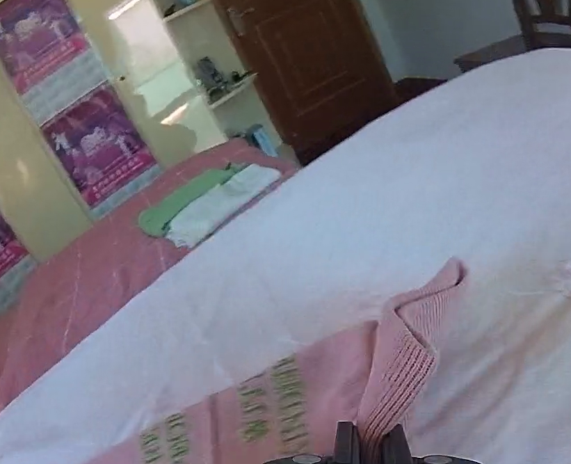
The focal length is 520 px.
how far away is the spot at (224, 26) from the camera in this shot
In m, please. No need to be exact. 2.8
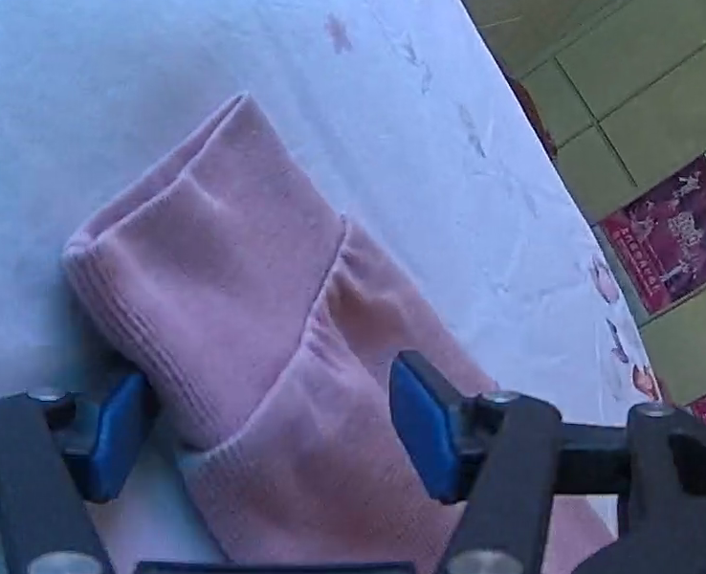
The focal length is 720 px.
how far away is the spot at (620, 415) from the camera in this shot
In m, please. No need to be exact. 0.4
